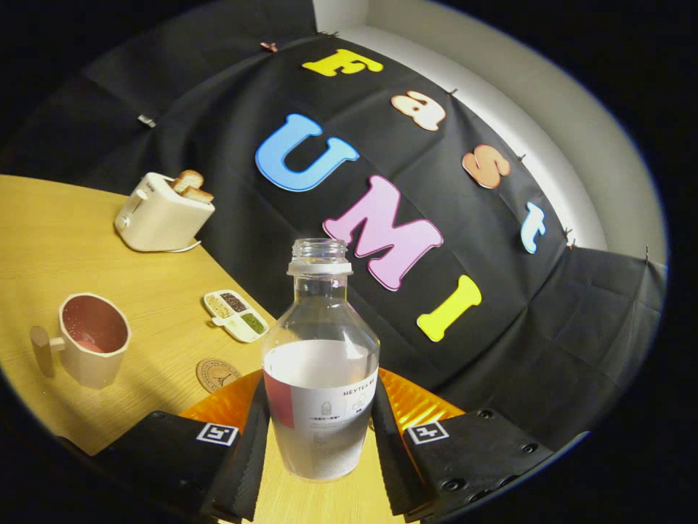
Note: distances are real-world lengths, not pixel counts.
<question>Compute the norm of the vector from the point at <160, 367> to the point at <528, 285>.</question>
<answer>130.3 cm</answer>
<question>Compute the norm of the vector from the point at <363, 337> to the point at <422, 155>.</question>
<answer>90.7 cm</answer>
<question>Compute the norm of the vector from the point at <464, 292> to the point at <371, 258>.</question>
<answer>40.0 cm</answer>
<question>Which is closest to the camera between the point at <422, 155> and the point at <160, 367>?</question>
<answer>The point at <160, 367></answer>
<question>Please report the distance between the lens and the point at <235, 328>.</question>
<answer>42.0 cm</answer>
<question>Along the viewing direction, how far away is the point at <363, 337>?</question>
<answer>10.4 cm</answer>
<question>Say the depth of the point at <464, 292>.</question>
<answer>83.3 cm</answer>
<question>please estimate depth for the point at <371, 258></question>
<answer>78.6 cm</answer>
